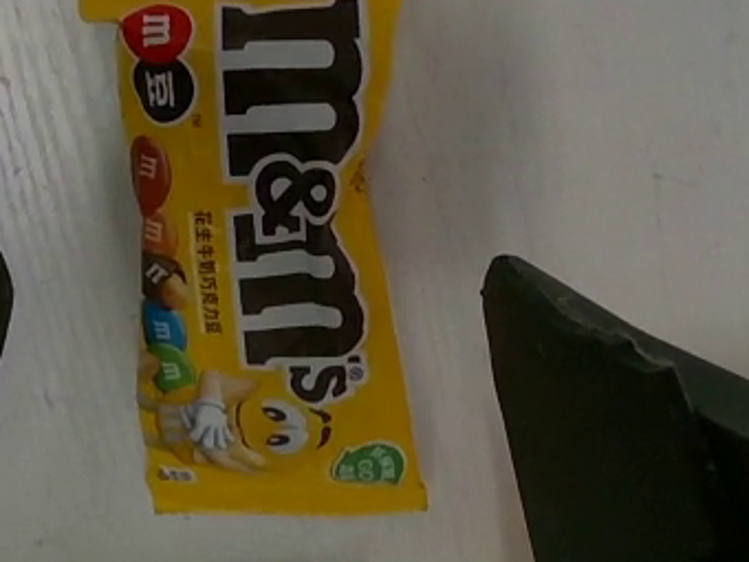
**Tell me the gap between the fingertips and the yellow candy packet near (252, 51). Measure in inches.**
Roughly 1.5 in

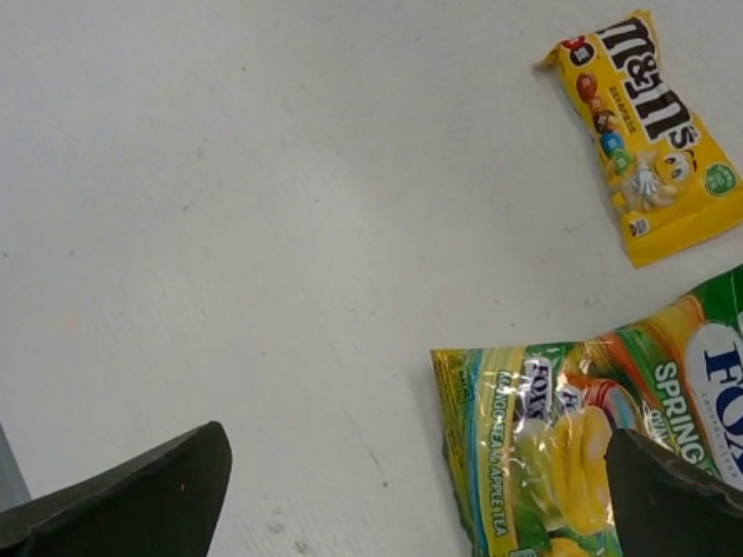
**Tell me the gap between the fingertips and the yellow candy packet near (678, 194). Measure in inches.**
Roughly 8.9 in

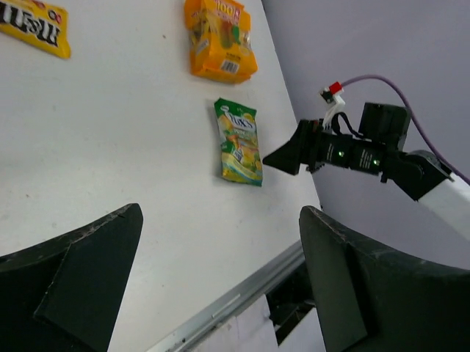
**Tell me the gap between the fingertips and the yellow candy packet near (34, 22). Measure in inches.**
Roughly 14.5 in

